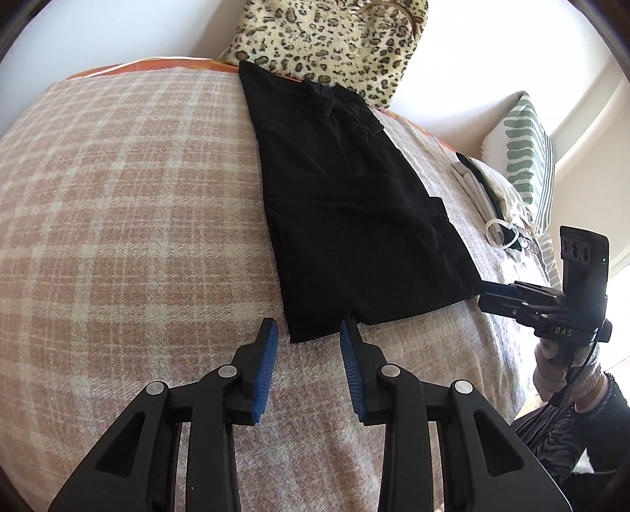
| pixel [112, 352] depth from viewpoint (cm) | 8.5 |
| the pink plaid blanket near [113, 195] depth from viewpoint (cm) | 12.5 |
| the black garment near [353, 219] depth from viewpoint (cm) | 18.9 |
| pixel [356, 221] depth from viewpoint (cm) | 18.9 |
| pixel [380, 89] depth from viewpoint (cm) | 43.1 |
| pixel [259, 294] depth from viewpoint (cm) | 13.7 |
